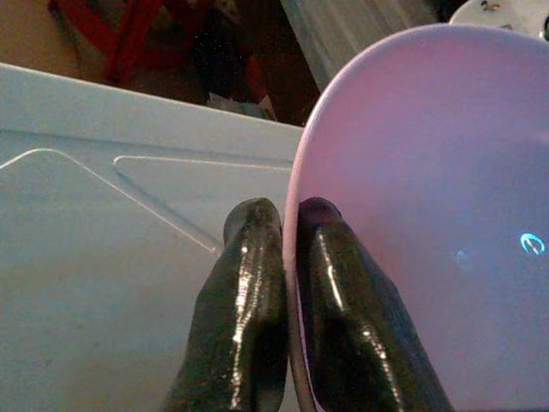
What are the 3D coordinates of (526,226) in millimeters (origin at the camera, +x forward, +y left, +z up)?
(139, -102, -9)

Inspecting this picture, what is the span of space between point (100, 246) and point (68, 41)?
112.3 centimetres

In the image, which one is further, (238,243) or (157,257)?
(157,257)

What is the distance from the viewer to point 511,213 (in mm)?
139

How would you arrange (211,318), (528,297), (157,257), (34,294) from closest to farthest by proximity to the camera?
1. (211,318)
2. (34,294)
3. (157,257)
4. (528,297)

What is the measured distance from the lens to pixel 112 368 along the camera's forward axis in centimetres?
9.5

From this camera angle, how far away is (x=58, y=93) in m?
0.12

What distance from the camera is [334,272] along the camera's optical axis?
6.5cm

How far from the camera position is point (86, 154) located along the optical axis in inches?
4.58

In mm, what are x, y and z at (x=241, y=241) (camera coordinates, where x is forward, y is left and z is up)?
(71, 7, -8)

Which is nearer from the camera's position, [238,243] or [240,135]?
[238,243]

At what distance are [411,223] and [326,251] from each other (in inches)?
3.10

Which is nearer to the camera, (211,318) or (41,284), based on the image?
(211,318)

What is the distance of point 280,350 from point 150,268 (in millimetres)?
66

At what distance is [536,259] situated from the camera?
0.454ft

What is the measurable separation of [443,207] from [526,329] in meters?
0.06

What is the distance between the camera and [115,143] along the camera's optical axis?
0.410 ft

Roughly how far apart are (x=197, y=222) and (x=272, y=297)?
7.7cm

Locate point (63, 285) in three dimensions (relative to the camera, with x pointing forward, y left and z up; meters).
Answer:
(0.097, 0.059, -0.023)

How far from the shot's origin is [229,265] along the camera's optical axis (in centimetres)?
6.7

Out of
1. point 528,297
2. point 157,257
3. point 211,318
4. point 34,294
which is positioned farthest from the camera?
point 528,297

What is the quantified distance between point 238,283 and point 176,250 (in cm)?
6.5

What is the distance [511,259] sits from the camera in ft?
0.46
